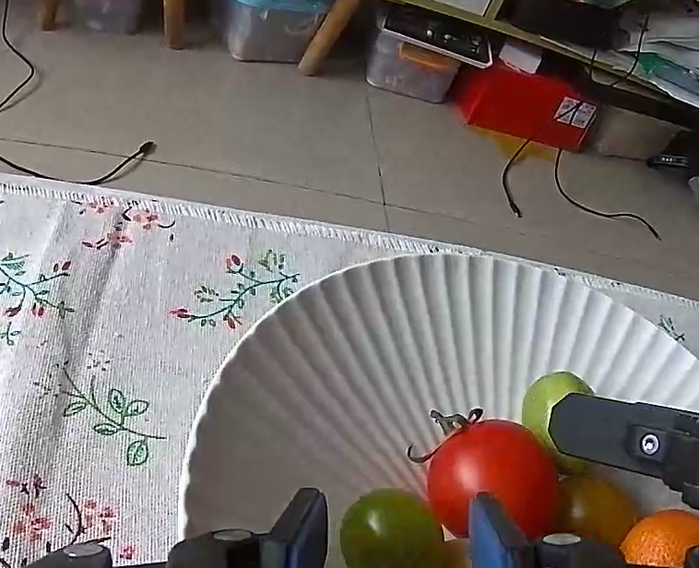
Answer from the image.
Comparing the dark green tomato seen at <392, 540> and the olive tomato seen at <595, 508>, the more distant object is the olive tomato.
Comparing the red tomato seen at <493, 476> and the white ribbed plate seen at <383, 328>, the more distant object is the white ribbed plate.
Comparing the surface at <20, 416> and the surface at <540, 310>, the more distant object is the surface at <540, 310>.
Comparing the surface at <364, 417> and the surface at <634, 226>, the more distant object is the surface at <634, 226>.
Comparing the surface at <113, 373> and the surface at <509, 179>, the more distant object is the surface at <509, 179>.
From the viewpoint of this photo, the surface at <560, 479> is 200mm away.
